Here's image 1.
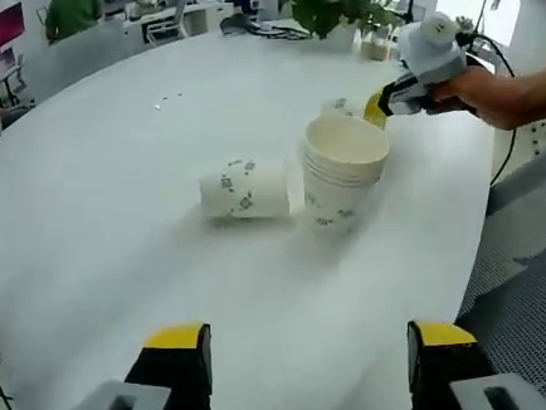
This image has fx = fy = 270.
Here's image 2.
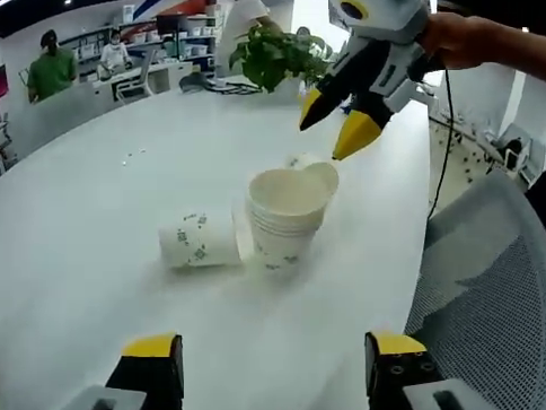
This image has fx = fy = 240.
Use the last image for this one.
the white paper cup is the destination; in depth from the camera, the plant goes closer
